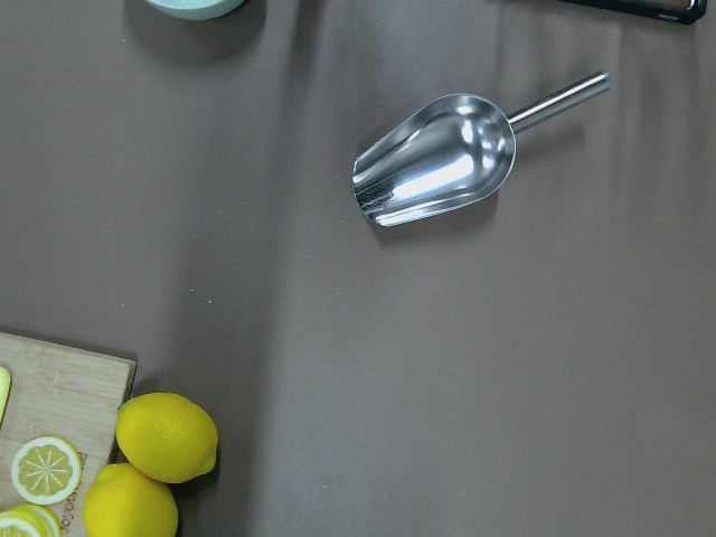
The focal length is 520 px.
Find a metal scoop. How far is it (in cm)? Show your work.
Location: (449, 156)
Edges: (453, 94), (507, 176)
Span in the image = sqrt((507 - 453)^2 + (176 - 94)^2) = 98 px
Real span: about 8.7 cm
Distance from the camera = focal length * real span / span in the image = 520 * 8.7 / 98 = 46.2 cm
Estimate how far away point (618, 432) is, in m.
0.485
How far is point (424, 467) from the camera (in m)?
0.478
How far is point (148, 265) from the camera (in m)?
0.481
